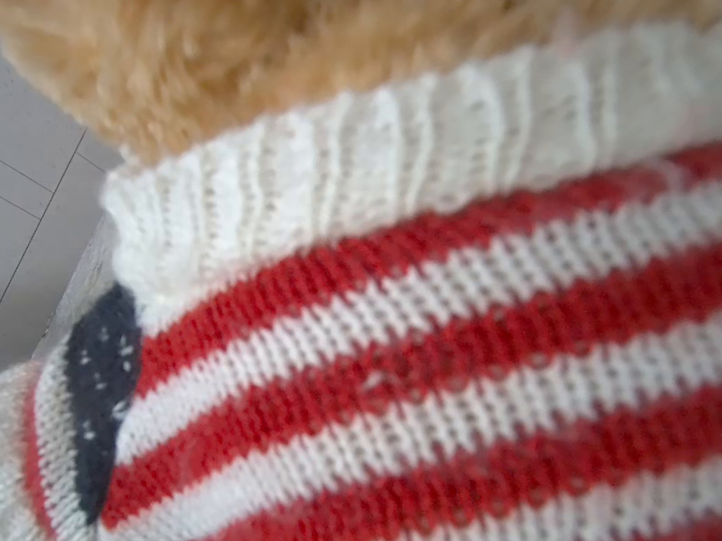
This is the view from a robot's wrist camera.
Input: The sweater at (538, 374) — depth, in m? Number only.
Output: 0.052
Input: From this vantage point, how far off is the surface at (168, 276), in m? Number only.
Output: 0.061
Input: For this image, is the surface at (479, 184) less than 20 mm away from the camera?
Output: No.
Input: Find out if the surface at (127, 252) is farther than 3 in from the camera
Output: No.
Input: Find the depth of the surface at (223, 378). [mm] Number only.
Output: 56
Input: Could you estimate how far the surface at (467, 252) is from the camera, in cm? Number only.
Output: 5.4
